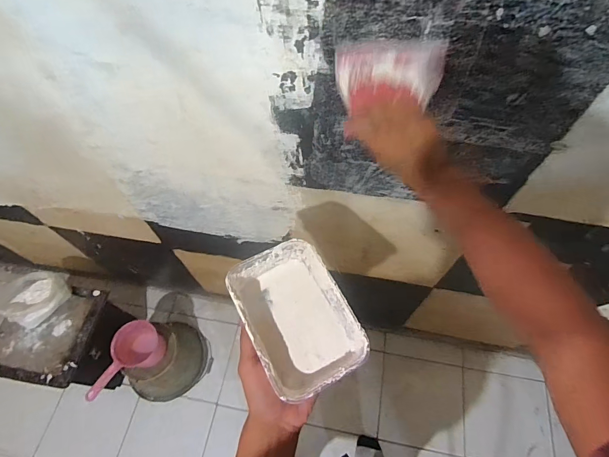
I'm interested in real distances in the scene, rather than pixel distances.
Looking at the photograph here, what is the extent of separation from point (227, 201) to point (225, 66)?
36.2 centimetres

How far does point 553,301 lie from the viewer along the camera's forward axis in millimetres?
338

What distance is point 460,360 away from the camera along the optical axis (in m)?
1.385

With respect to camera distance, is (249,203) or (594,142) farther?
(249,203)

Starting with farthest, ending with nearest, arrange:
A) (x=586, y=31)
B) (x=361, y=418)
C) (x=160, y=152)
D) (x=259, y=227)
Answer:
1. (x=361, y=418)
2. (x=259, y=227)
3. (x=160, y=152)
4. (x=586, y=31)

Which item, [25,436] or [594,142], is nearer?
[594,142]

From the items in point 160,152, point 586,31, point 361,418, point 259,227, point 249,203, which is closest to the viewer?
point 586,31

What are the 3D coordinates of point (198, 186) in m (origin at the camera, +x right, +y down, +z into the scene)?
(-0.223, -0.089, 0.754)

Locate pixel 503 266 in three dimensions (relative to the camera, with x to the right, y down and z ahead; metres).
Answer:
(0.207, 0.040, 0.371)

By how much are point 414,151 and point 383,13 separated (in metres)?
0.152

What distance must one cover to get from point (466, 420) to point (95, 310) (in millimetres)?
1360

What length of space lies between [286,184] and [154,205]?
0.377 metres

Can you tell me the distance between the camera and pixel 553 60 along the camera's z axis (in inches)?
15.46

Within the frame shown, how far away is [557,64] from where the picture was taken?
1.296 ft

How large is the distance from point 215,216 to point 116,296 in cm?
92.8

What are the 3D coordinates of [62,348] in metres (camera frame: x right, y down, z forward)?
(-0.727, 0.359, 1.069)

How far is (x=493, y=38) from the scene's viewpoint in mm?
383

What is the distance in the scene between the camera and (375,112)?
42.0cm

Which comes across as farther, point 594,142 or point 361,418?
point 361,418

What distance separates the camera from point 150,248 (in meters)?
1.499

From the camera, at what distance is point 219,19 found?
0.419 metres

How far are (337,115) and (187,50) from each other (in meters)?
0.219

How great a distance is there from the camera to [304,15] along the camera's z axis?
0.399m
